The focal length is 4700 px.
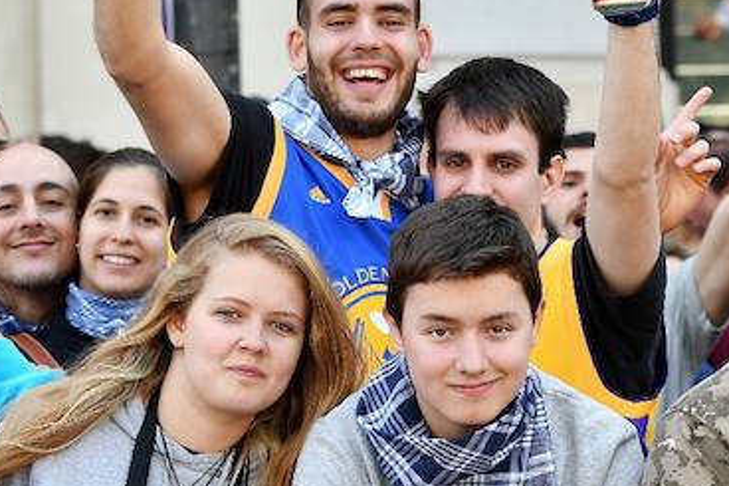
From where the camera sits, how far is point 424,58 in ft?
37.3

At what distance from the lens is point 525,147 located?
427 inches

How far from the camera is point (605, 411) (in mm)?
9360

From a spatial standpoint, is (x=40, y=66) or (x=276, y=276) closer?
(x=276, y=276)

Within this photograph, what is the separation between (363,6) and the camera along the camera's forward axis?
35.9ft

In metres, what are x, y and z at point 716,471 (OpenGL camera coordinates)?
(0.67, -0.44, -8.97)

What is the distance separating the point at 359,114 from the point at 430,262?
197 centimetres

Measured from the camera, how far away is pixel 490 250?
8929 mm

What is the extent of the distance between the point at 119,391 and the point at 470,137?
1.52 m

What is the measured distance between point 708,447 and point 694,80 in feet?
44.9

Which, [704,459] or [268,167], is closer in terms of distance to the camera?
[704,459]

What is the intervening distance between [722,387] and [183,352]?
1148 mm

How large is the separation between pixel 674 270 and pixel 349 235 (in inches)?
117

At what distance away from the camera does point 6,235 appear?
41.7 feet

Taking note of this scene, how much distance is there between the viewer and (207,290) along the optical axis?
377 inches

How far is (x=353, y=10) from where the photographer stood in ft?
36.0

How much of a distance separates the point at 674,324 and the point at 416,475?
11.1 ft

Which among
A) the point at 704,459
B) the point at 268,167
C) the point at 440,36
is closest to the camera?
the point at 704,459

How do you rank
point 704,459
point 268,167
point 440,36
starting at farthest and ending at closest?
point 440,36 → point 268,167 → point 704,459

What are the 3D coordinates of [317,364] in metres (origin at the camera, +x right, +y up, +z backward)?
(-0.10, -0.25, -9.71)

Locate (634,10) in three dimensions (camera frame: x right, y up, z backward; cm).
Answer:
(56, 48, -978)

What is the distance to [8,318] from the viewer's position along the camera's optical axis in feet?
40.6

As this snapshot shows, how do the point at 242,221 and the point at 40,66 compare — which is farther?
the point at 40,66
